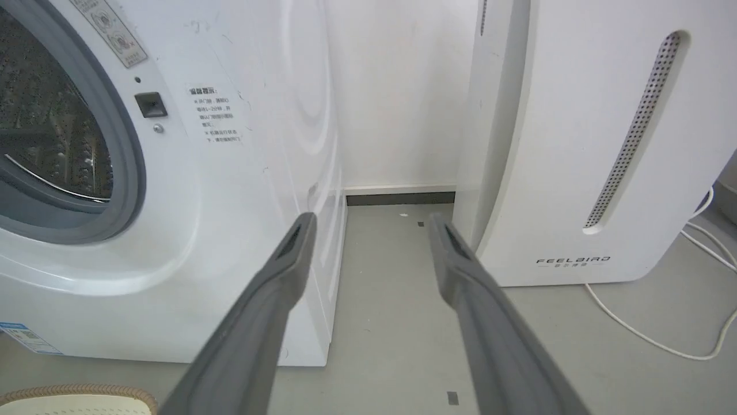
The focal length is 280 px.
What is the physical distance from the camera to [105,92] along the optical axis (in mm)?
246

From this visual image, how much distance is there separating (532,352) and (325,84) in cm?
60.5

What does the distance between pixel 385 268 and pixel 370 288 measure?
0.071 meters

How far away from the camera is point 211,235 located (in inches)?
12.44

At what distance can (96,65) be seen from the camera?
0.779 feet

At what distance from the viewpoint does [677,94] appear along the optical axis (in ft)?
1.171

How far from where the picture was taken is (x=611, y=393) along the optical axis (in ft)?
1.485

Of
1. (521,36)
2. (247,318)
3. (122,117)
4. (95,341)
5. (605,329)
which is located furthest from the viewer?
(605,329)

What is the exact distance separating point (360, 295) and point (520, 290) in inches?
14.41

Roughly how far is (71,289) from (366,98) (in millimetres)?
679

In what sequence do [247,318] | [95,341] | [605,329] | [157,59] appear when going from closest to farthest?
[247,318] → [157,59] → [95,341] → [605,329]

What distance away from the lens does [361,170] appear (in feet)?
2.821

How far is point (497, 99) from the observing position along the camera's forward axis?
42.5 centimetres

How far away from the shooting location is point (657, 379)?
45.9cm

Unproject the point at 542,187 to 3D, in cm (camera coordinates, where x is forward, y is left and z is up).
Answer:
(45.6, -28.9, 3.0)

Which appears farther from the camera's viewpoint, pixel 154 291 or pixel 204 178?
pixel 154 291

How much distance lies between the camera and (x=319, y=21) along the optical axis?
0.552m

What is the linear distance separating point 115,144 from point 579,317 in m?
0.809

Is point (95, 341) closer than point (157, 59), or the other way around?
point (157, 59)

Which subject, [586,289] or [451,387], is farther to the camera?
[586,289]

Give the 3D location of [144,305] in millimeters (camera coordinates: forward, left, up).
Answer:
(403, 322, -145)

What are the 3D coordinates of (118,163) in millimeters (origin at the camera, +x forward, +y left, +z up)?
(285, 256, 44)

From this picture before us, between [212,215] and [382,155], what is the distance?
589 millimetres
